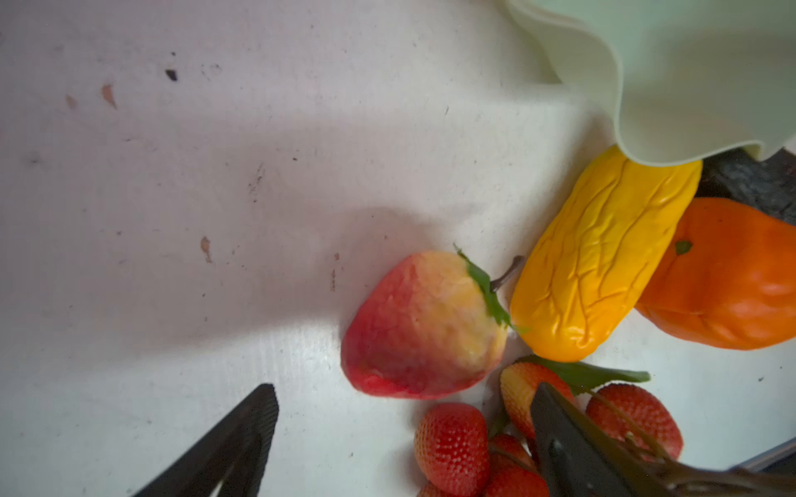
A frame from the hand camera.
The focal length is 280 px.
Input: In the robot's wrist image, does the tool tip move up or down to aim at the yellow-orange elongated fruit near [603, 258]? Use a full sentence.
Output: For pointing at the yellow-orange elongated fruit near [603, 258], the required shift in the wrist image is up.
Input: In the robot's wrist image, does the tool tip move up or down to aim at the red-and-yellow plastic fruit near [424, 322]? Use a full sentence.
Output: For pointing at the red-and-yellow plastic fruit near [424, 322], the required shift in the wrist image is up.
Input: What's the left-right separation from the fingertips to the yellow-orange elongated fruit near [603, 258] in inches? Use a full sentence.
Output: To line the gripper up with the yellow-orange elongated fruit near [603, 258], it needs to move 3.9 inches right.
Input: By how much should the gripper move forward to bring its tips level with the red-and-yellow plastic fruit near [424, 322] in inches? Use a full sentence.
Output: Looking down the gripper's axis, the fingertips are behind the red-and-yellow plastic fruit near [424, 322] by 0.8 inches.
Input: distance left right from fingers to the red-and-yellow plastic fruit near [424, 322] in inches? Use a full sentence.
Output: To be in line with the red-and-yellow plastic fruit near [424, 322], the fingertips should slide 0.4 inches right.
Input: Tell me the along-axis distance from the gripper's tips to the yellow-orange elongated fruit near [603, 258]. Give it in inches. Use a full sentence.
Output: Only counting the approach direction, the yellow-orange elongated fruit near [603, 258] is forward of the fingertip plane by 2.1 inches.
